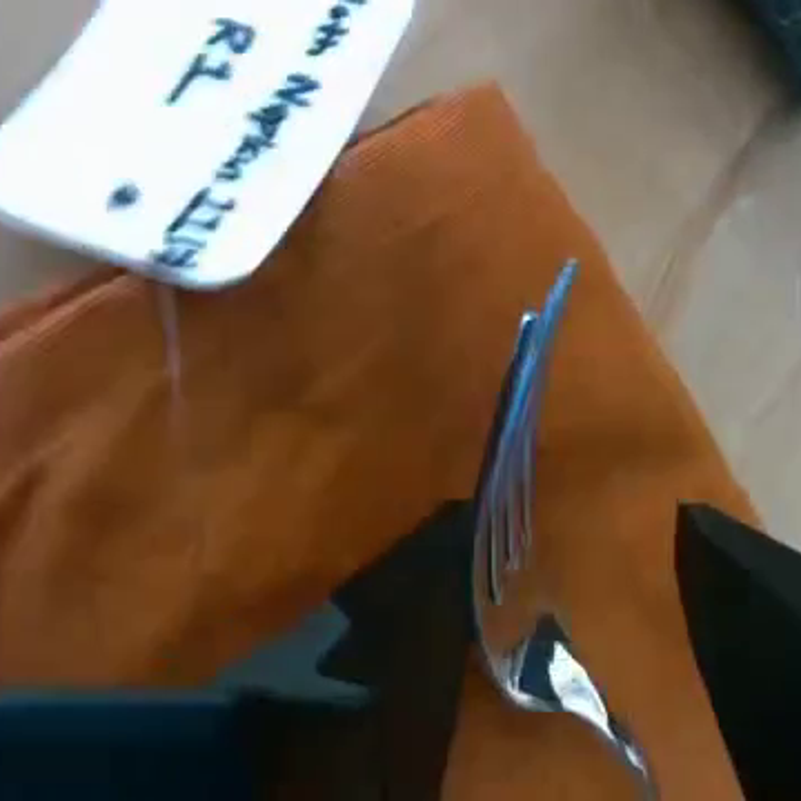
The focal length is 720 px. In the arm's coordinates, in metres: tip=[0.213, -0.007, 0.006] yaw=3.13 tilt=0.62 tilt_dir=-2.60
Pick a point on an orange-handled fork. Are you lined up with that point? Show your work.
Orange-handled fork: at (506, 481)
Spot straight below the gripper: (533, 521)
Error right in the picture ~ -0.006 m
Error up in the picture ~ 0.007 m
Picture right, in the arm's axes = (cos(yaw), sin(yaw)) = (cos(3.13), sin(3.13)) = (-1.000, 0.012)
Picture up, in the arm's axes = (-sin(yaw), cos(yaw)) = (-0.012, -1.000)
Move = error right * picture right + error up * picture up = -0.006 * (-1.000, 0.012) + 0.007 * (-0.012, -1.000) = (0.006, -0.007) m
New position = tip + move = (0.213, -0.007) + (0.006, -0.007) = (0.219, -0.014) m
Distance to move = sqrt(0.006**2 + (-0.007)**2) = 0.009 m
Lined up (within 0.02 m)? 0.009 < 0.02, so yes
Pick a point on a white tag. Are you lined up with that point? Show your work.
White tag: at (190, 134)
Spot straight below the gripper: (533, 521)
Error right in the picture ~ -0.052 m
Error up in the picture ~ 0.054 m
Picture right, in the arm's axes = (cos(yaw), sin(yaw)) = (cos(3.13), sin(3.13)) = (-1.000, 0.012)
Picture up, in the arm's axes = (-sin(yaw), cos(yaw)) = (-0.012, -1.000)
Move = error right * picture right + error up * picture up = -0.052 * (-1.000, 0.012) + 0.054 * (-0.012, -1.000) = (0.051, -0.055) m
New position = tip + move = (0.213, -0.007) + (0.051, -0.055) = (0.264, -0.062) m
Distance to move = sqrt(0.051**2 + (-0.055)**2) = 0.075 m
Lined up (within 0.02 m)? 0.075 >= 0.02, so no
